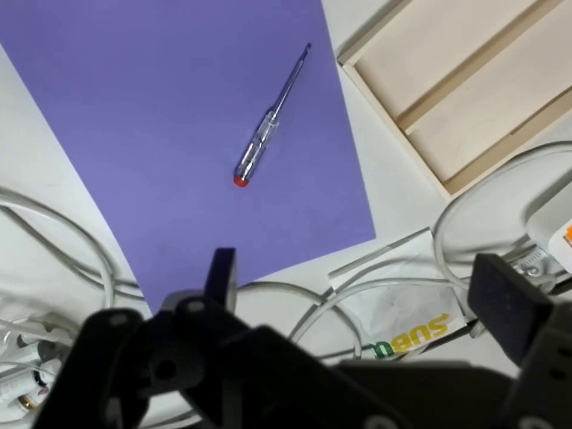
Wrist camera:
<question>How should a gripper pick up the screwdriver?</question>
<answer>Grip it across the clear handle.</answer>
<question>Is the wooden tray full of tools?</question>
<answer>No, the part of the tray in view looks empty.</answer>
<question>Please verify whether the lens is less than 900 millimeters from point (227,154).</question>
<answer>Yep.</answer>
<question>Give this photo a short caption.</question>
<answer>Workspace with purple sheet and white cables</answer>
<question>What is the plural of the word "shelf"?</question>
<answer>Shelves</answer>
